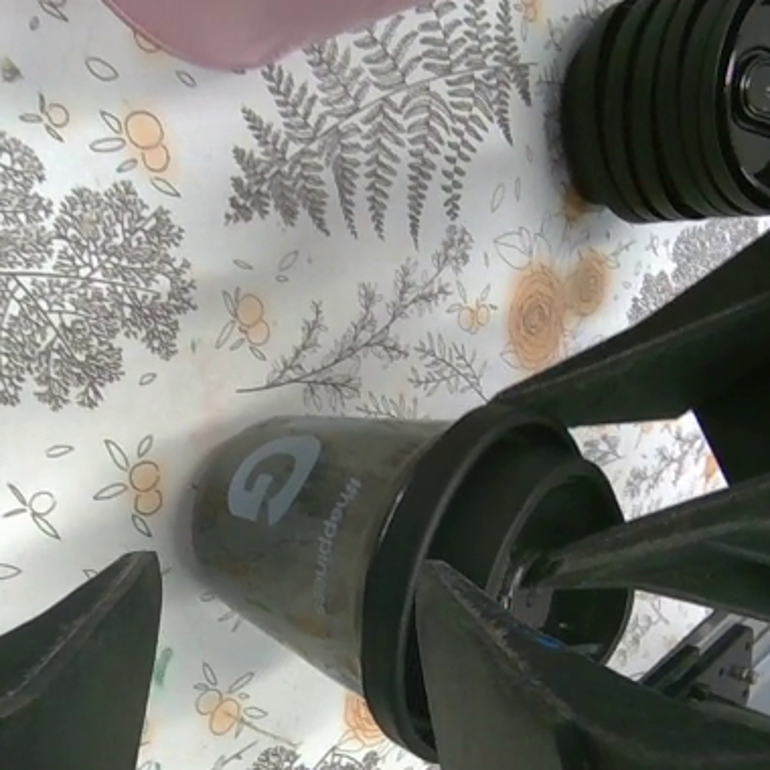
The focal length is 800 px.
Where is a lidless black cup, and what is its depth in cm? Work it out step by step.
Position in the image: (319, 517)
Endpoints: (270, 633), (579, 455)
Apparent size = √((579 − 270)² + (633 − 455)²) = 357 px
Physical size ≈ 9.0 cm
Depth = focal length × physical size / apparent size = 800 × 9.0 / 357 = 20.2 cm
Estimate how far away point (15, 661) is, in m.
0.092
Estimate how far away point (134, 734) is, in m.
0.131
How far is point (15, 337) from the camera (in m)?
0.203
